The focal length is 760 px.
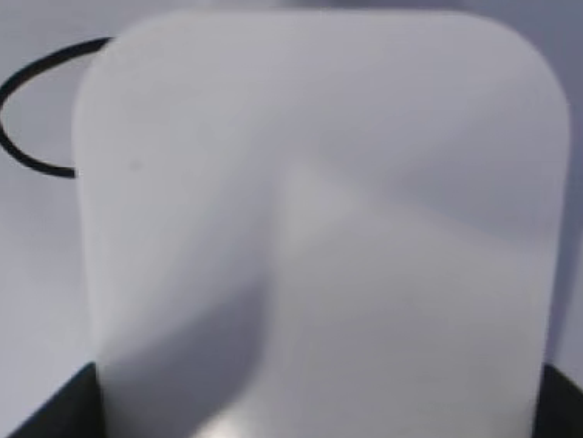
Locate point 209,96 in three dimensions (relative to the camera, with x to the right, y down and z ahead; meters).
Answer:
(-0.010, -0.015, 0.094)

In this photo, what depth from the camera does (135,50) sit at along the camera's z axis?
93 mm

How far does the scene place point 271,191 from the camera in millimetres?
96

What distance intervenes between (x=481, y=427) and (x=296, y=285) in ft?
0.110

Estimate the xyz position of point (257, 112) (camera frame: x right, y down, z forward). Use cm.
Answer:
(-0.4, -1.3, 9.4)

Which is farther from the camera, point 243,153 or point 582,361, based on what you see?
point 582,361

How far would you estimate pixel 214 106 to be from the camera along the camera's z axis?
9.4cm

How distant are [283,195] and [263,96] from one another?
0.49 inches

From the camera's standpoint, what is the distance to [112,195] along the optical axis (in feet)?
0.321

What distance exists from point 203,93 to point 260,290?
0.086ft

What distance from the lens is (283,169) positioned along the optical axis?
96mm

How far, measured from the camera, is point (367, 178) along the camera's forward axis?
95mm

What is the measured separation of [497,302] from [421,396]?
17mm

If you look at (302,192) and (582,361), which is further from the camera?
(582,361)

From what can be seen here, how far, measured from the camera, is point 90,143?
0.315 feet

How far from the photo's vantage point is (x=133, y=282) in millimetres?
101

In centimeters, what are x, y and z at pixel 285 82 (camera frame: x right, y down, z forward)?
(-0.1, -1.6, 9.3)

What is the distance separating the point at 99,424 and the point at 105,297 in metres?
0.019

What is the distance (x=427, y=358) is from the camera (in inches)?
4.01

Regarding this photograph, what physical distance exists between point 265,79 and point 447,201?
0.027 metres
